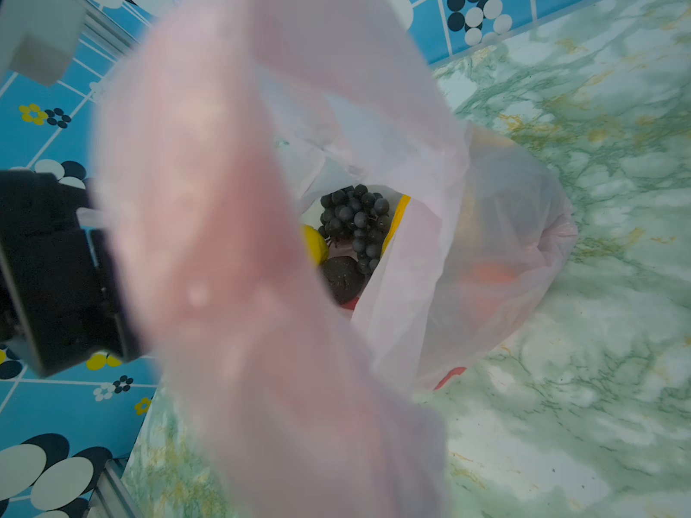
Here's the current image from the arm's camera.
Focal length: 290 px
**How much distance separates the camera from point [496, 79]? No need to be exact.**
345 mm

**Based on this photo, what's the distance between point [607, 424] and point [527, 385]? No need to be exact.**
52 mm

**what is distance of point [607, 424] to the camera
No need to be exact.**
187 mm

